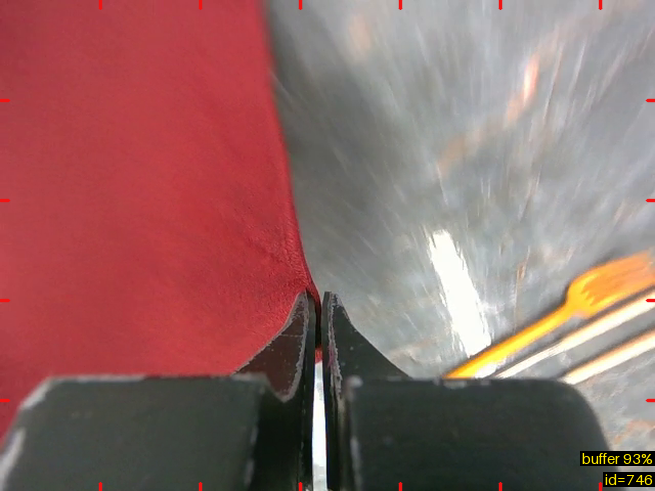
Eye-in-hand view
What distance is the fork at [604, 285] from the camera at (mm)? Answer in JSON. {"estimate_mm": 246}
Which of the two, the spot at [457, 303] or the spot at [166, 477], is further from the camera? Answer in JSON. {"estimate": "spot at [457, 303]"}
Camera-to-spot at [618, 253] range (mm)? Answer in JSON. {"estimate_mm": 249}
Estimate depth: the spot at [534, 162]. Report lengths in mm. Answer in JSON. {"estimate_mm": 256}
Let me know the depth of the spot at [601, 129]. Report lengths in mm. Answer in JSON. {"estimate_mm": 247}
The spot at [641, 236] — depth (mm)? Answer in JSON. {"estimate_mm": 246}
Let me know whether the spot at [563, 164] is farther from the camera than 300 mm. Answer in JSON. {"estimate": false}
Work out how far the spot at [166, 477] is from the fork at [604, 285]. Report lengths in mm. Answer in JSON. {"estimate_mm": 285}
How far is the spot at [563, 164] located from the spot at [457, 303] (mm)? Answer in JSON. {"estimate_mm": 111}
